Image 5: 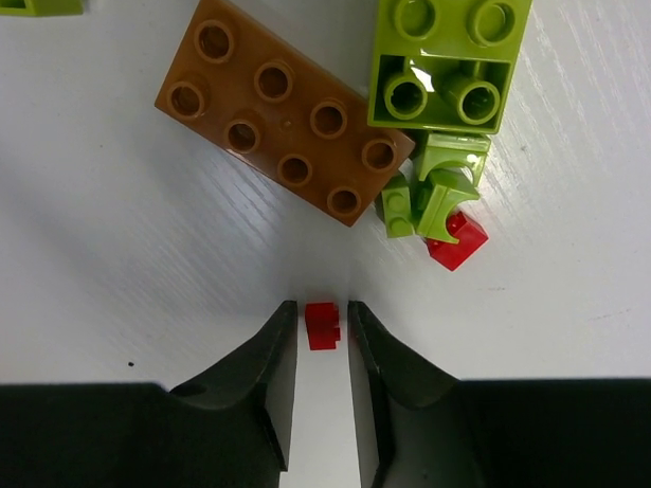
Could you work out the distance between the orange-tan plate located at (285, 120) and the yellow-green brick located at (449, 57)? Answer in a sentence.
They're about 4.2 cm apart.

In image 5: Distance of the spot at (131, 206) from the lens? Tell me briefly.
Depth: 13.3 cm.

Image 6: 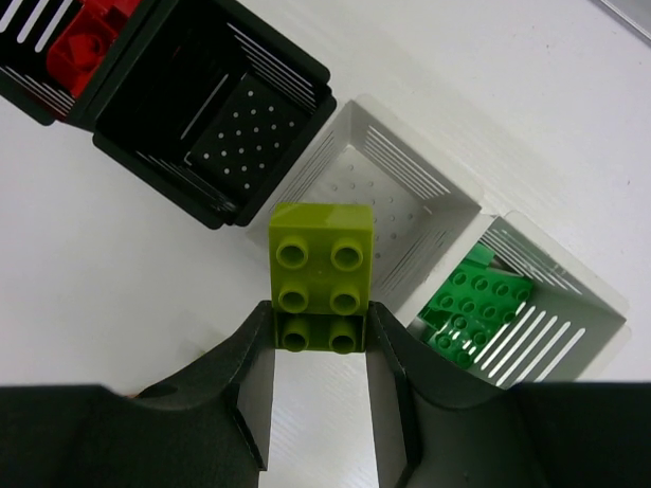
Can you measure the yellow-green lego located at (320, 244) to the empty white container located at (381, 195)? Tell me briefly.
Just about 16.5 cm.

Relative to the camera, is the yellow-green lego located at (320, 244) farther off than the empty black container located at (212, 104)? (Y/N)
N

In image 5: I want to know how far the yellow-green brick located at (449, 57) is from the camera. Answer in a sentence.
Its depth is about 9.1 cm.

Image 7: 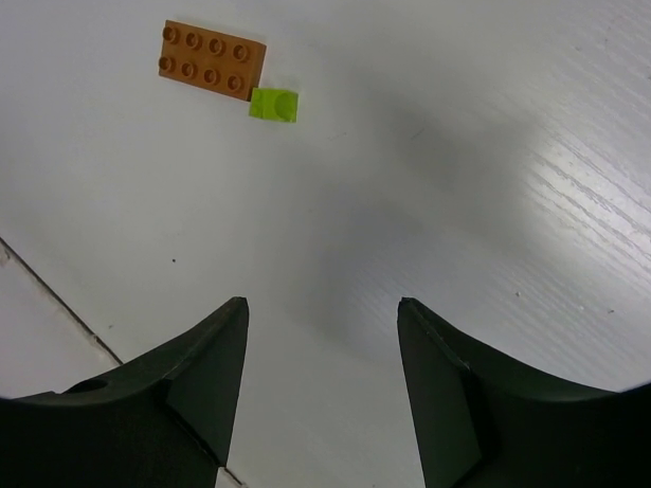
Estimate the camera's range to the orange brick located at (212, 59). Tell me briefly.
Close to 23.5 cm.

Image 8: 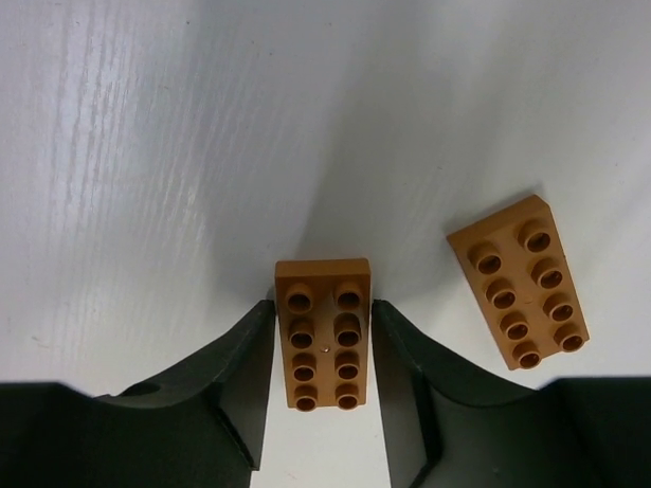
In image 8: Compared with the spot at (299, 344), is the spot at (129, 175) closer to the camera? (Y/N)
Y

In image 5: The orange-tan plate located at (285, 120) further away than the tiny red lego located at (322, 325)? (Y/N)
N

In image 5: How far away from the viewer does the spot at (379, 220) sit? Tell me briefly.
Depth: 13.2 cm.

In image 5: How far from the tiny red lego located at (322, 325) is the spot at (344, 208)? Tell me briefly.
Close to 4.9 cm.

